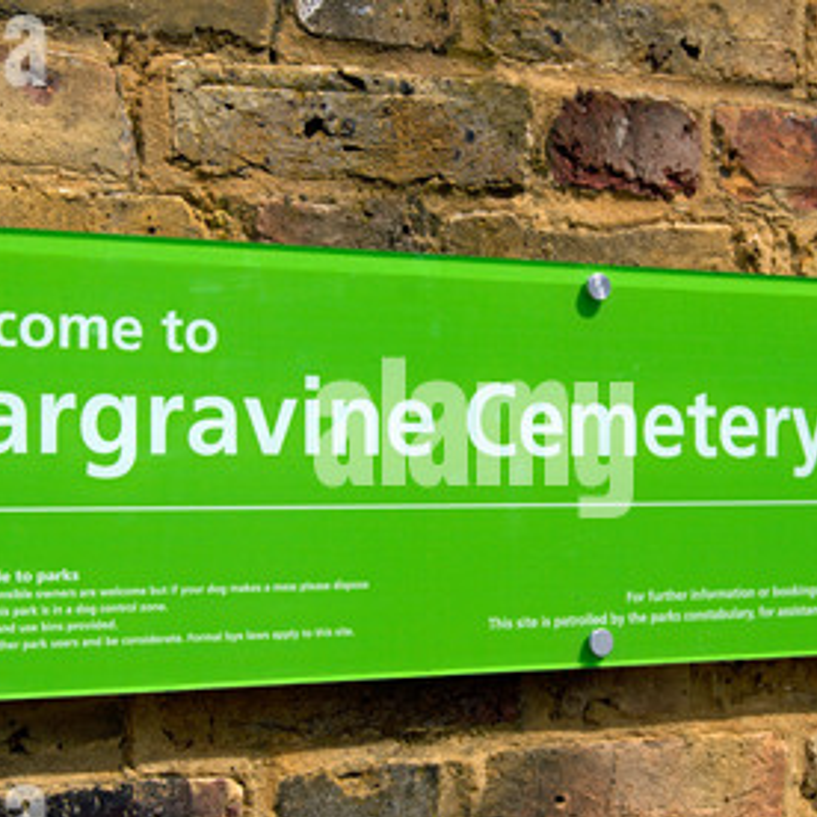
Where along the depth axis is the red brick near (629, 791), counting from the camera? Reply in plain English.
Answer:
The depth is 1.2 m.
